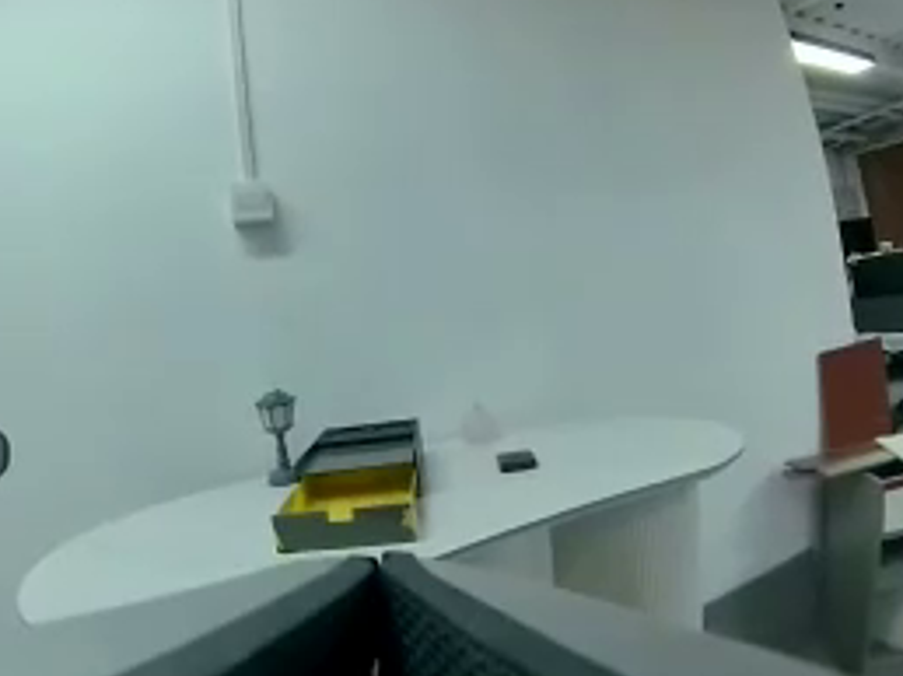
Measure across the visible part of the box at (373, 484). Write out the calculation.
Actual size ~ 20.8 cm
Endpoints: (296, 489), (422, 482)
Apparent size = sqrt((422 - 296)**2 + (489 - 482)**2) = 126 px
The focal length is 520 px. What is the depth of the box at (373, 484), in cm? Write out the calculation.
Distance = focal length * actual size / apparent size = 520 * 20.8 / 126 = 85.8 cm
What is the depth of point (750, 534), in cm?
138.3
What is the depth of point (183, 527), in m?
0.790
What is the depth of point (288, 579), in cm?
9.5
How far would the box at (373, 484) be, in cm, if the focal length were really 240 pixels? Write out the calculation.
Distance = focal length * actual size / apparent size = 240 * 20.8 / 126 = 39.6 cm
